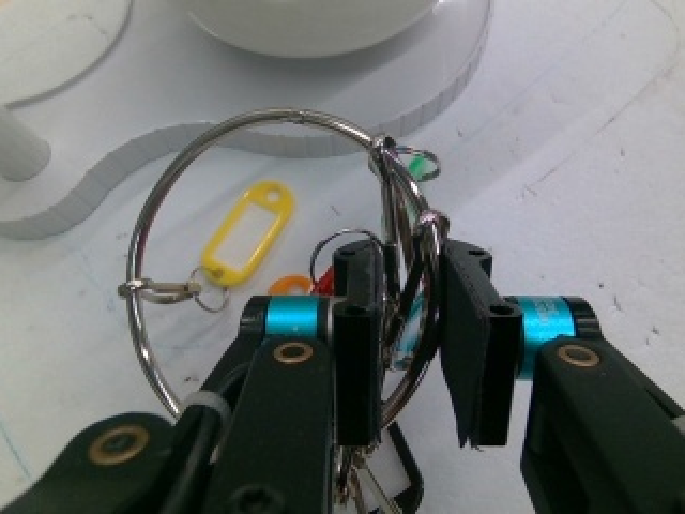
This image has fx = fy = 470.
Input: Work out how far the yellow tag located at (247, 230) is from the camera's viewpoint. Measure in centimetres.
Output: Somewhere near 19.1cm.
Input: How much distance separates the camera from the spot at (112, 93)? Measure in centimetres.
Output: 20.0cm, roughly.
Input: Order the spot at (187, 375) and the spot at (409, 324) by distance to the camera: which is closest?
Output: Going with the spot at (409, 324).
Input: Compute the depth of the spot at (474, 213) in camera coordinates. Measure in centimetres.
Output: It's about 18.9cm away.
